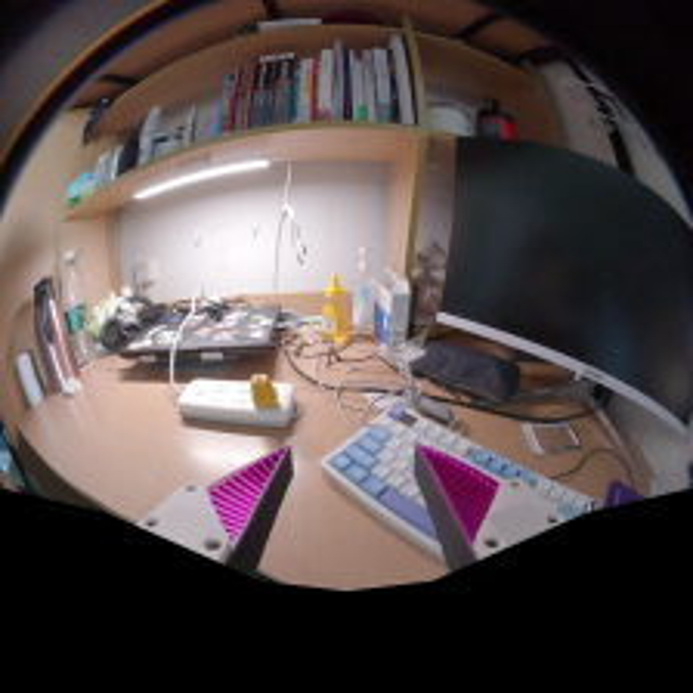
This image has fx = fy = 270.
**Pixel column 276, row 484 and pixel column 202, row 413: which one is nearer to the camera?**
pixel column 276, row 484

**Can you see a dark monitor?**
yep

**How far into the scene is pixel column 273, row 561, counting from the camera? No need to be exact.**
0.18 m

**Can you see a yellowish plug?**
yep

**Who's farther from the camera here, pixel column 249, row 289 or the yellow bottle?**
pixel column 249, row 289

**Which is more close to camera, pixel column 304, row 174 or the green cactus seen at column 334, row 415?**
I can't spot any green cactus.

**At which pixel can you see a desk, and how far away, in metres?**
column 125, row 434, 0.29 m

